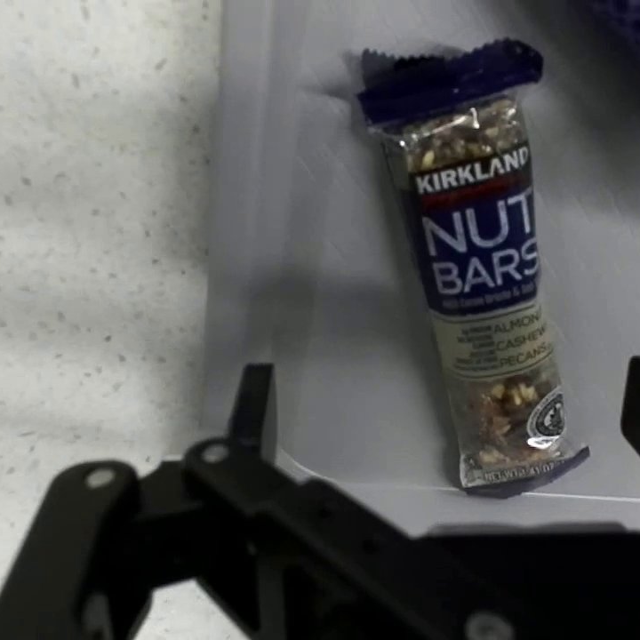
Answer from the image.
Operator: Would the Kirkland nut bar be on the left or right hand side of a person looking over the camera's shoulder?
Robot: right
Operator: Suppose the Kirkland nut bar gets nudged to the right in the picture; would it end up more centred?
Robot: no
